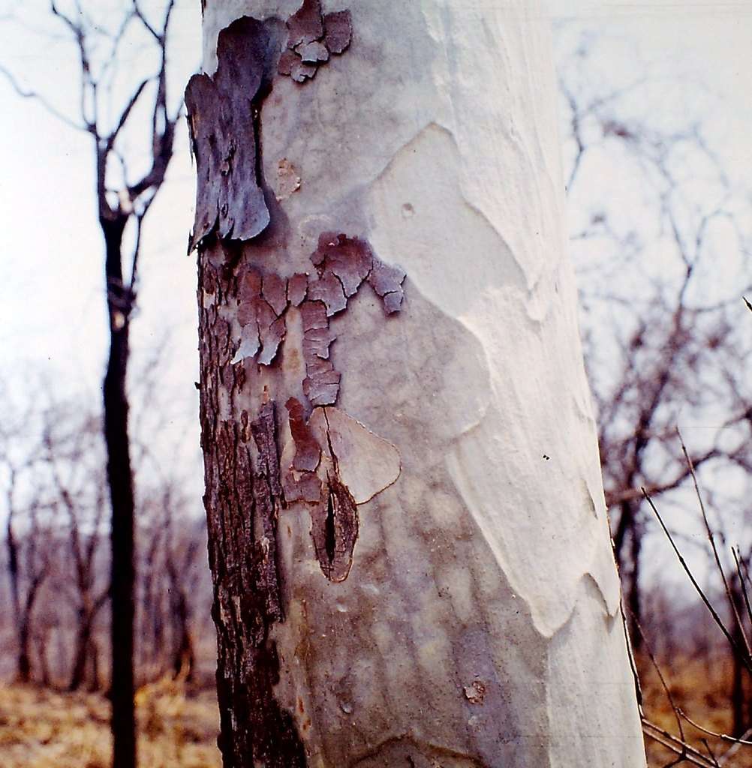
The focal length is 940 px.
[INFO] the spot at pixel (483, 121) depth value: 29.2 in
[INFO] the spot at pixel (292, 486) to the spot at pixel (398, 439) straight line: 3.6 in
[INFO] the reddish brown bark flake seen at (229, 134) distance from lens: 30.5 in
